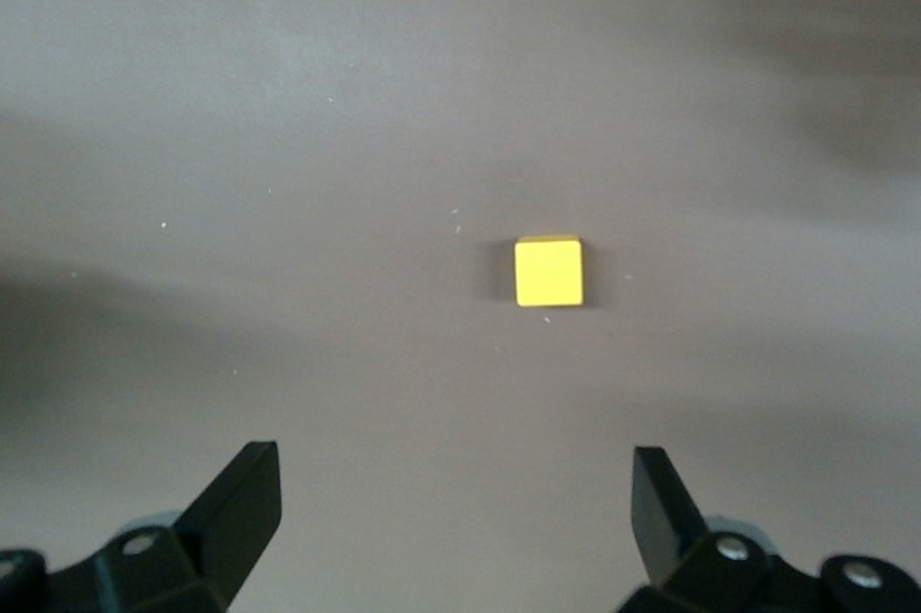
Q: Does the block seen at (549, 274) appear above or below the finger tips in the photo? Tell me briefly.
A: In the photo, the block seen at (549, 274) is above the finger tips.
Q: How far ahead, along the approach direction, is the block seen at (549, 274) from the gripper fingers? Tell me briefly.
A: About 299 millimetres, forward only.
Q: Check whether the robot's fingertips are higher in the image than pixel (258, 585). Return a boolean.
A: True.
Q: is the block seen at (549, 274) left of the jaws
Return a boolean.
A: false
